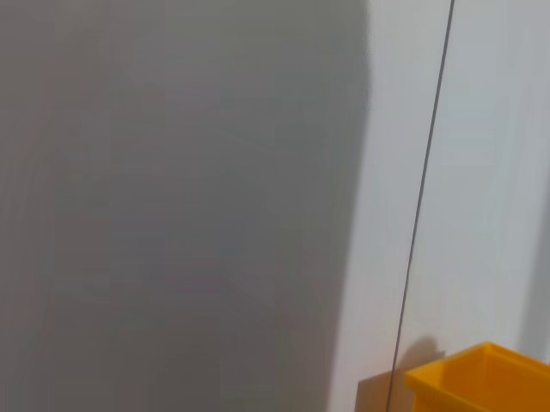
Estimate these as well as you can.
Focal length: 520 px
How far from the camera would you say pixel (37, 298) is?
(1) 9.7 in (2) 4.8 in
1
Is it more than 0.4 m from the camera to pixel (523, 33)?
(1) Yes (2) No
1
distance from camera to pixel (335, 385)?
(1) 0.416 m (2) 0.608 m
1
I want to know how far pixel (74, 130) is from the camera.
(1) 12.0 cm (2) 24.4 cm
2
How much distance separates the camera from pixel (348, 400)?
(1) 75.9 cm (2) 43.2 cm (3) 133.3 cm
2
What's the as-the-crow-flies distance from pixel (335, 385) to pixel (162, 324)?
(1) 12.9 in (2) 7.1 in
2
